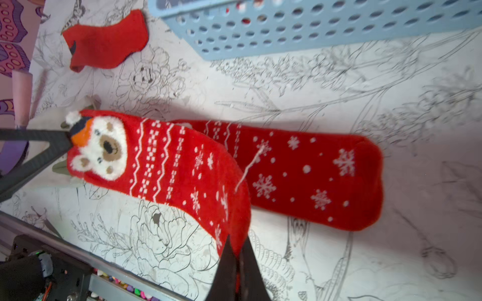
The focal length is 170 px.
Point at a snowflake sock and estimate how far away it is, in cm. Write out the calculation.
Location: (166, 166)
Opposite edges: (148, 201), (188, 128)
Size in the image = √((188 - 148)² + (201 - 128)²) = 83 px
Real size ≈ 8.5 cm
Depth = focal length × real size / size in the image = 170 × 8.5 / 83 = 17.4 cm
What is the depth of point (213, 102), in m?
0.220
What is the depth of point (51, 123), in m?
0.314
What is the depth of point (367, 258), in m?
0.148
